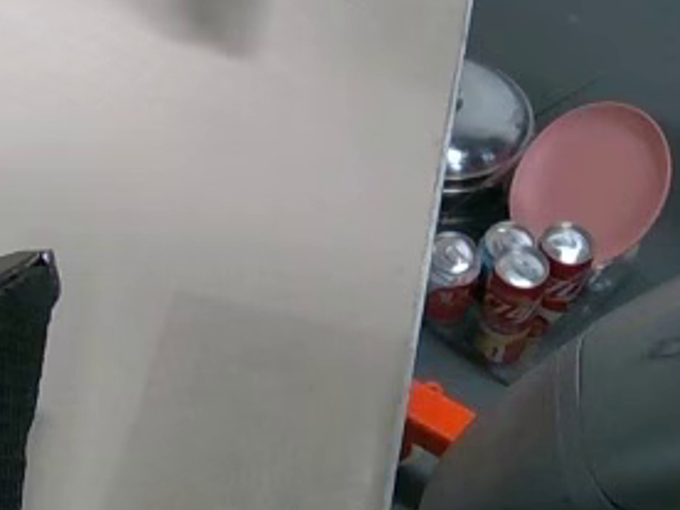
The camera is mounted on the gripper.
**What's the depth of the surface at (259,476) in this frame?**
about 11.7 centimeters

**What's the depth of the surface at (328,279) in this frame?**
about 13.6 centimeters

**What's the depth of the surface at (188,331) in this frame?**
about 12.9 centimeters

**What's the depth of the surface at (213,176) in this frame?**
about 14.7 centimeters

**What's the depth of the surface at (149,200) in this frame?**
about 14.4 centimeters

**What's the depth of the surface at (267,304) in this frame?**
about 13.3 centimeters

